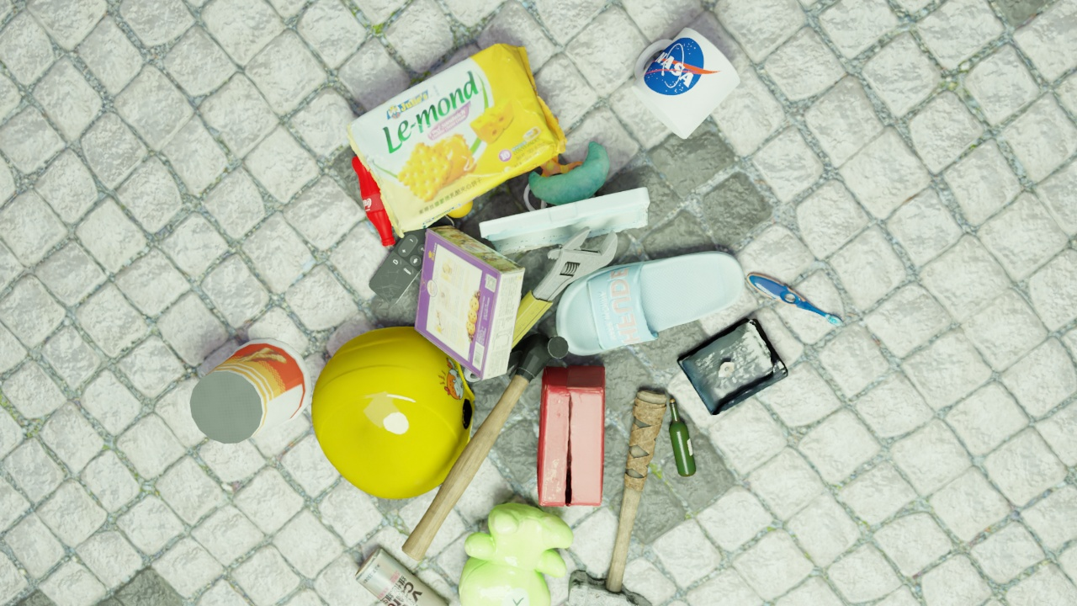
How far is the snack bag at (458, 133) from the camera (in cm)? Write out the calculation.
Opposite edges: (362, 193), (543, 99)
Actual size: about 24.7 cm
Size in pixels = sqrt((543 - 362)^2 + (193 - 99)^2) = 204 px
Focal length: about 770 px
Depth = focal length * actual size / size in pixels = 770 * 24.7 / 204 = 93.2 cm
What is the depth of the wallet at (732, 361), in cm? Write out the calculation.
Opposite edges: (695, 390), (771, 344)
Actual size: about 11.5 cm
Size in pixels = sqrt((771 - 695)^2 + (390 - 344)^2) = 89 px
Depth = focal length * actual size / size in pixels = 770 * 11.5 / 89 = 99.5 cm
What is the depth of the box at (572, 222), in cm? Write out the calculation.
Opposite edges: (481, 237), (650, 202)
Actual size: about 20.8 cm
Size in pixels = sqrt((650 - 481)^2 + (237 - 202)^2) = 173 px
Depth = focal length * actual size / size in pixels = 770 * 20.8 / 173 = 92.6 cm
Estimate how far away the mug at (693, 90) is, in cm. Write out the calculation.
Opposite edges: (713, 44), (649, 110)
Actual size: about 11.0 cm
Size in pixels = sqrt((713 - 649)^2 + (110 - 44)^2) = 92 px
Depth = focal length * actual size / size in pixels = 770 * 11.0 / 92 = 92.1 cm
